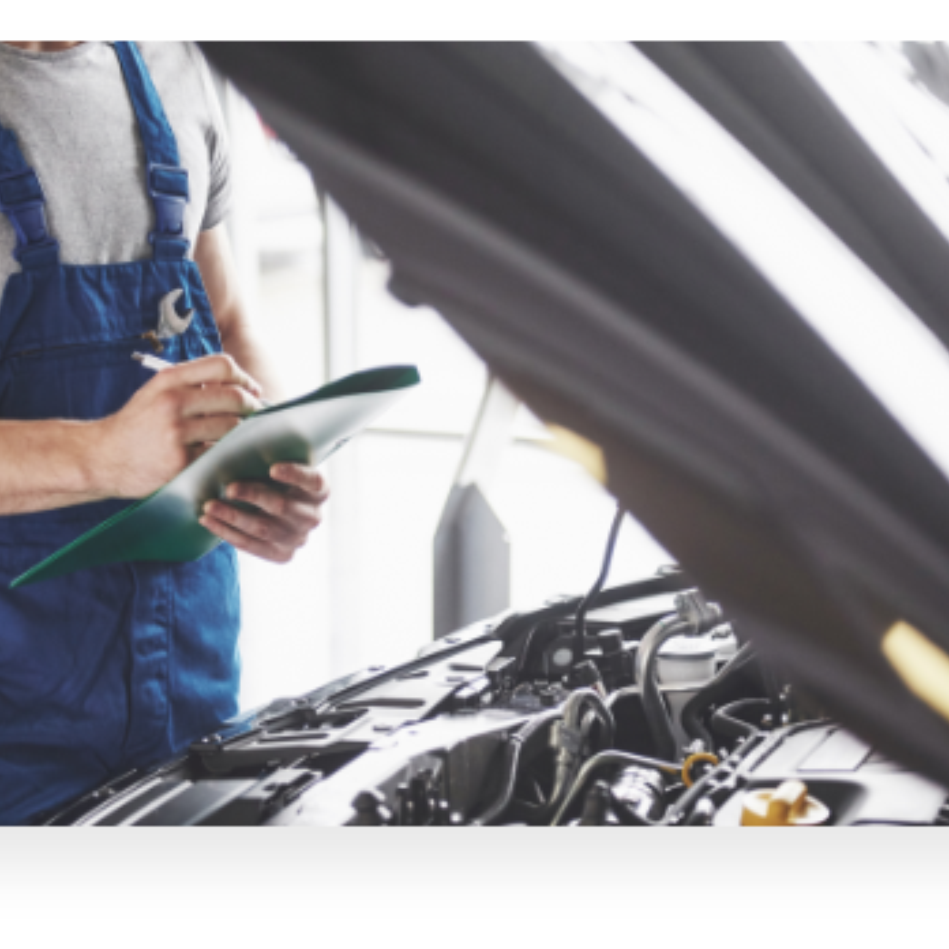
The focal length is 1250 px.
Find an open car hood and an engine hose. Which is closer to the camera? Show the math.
Open car hood: at (882, 361), depth: about 98.8 cm
Engine hose: at (650, 688), depth: about 128.6 cm
Comparison: 98.8 < 128.6
Answer: open car hood
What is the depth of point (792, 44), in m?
1.099
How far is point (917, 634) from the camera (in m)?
1.004
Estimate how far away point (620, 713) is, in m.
1.296
